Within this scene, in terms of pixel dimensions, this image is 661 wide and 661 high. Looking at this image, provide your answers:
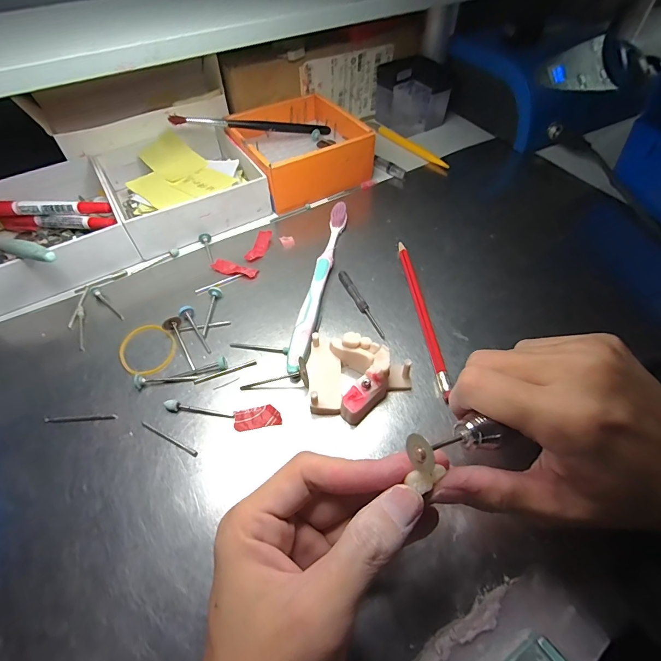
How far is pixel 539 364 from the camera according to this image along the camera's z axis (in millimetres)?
155

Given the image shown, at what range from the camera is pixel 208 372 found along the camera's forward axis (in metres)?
0.25

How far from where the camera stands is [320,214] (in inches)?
14.25

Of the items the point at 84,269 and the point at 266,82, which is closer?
the point at 84,269

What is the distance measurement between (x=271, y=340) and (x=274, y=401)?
0.05 m

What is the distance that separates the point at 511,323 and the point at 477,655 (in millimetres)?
202

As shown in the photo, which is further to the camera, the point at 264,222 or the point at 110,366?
the point at 264,222

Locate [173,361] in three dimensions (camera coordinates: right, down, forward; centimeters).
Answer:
(-11.3, 2.3, 25.7)

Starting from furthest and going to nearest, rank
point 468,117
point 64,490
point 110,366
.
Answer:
point 468,117, point 110,366, point 64,490

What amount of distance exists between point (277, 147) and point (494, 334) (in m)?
0.30

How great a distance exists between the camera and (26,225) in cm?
33.8

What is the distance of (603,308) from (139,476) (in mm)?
352

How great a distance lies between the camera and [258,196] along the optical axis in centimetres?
34.7

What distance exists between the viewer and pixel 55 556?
0.613 ft

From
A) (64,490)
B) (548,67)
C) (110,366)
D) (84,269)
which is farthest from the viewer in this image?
(548,67)

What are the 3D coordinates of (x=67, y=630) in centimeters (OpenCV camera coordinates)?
(-12.5, 14.3, 17.1)

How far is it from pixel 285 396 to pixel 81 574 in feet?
0.45

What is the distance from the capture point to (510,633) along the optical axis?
0.17 meters

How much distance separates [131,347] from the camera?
0.27 meters

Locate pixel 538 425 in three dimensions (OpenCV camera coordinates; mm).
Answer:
(81, 37, 140)

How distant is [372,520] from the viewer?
0.438 feet

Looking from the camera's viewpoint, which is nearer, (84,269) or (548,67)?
(84,269)

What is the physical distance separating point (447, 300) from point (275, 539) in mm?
214
